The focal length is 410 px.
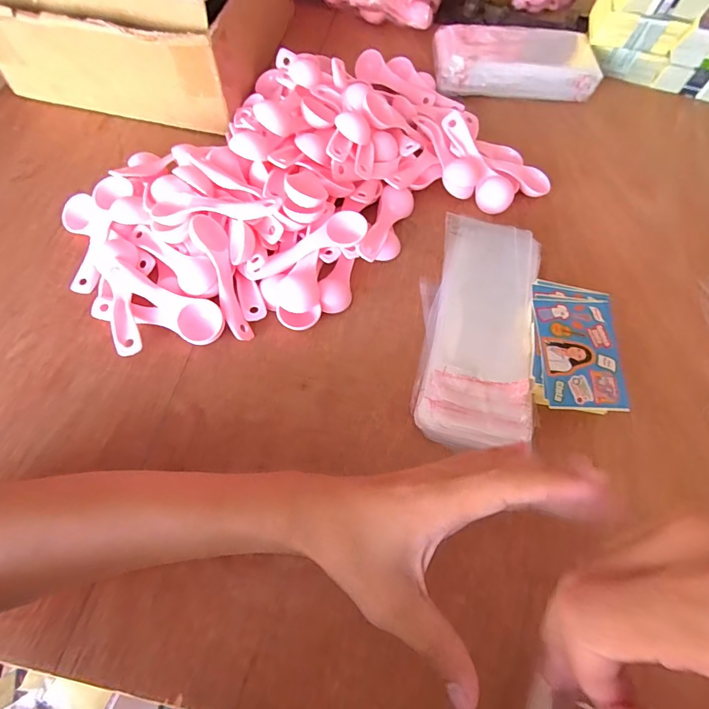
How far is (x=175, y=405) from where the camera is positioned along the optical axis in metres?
0.340

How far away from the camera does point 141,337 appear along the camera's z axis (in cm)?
35.6

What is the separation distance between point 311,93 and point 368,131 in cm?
8.8

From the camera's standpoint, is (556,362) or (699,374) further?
(699,374)

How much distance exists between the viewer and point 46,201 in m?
0.431

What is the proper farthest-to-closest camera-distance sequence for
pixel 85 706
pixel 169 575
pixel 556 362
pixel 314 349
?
pixel 85 706
pixel 314 349
pixel 556 362
pixel 169 575

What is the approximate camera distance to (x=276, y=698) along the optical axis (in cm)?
26.2

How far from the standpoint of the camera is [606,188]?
0.482 metres

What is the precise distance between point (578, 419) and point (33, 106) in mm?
680

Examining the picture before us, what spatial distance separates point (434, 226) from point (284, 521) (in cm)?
33.0

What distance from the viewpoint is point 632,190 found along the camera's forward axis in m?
0.485

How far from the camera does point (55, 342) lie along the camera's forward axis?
14.16 inches

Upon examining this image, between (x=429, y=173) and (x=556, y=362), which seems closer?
(x=556, y=362)

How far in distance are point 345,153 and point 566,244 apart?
0.251 m

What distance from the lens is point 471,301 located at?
0.378 m

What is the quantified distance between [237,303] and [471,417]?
219 mm

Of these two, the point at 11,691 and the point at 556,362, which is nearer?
the point at 556,362

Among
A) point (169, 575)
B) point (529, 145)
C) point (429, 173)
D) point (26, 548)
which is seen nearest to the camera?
point (26, 548)

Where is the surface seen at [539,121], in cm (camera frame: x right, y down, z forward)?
(23.7, -29.7, 53.0)

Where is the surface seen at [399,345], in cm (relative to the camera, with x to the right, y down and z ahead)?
(4.0, -0.8, 36.9)

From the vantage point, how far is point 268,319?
37.0 cm

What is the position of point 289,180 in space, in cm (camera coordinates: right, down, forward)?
(-5.4, -14.6, 34.7)

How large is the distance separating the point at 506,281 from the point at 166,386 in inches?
12.39
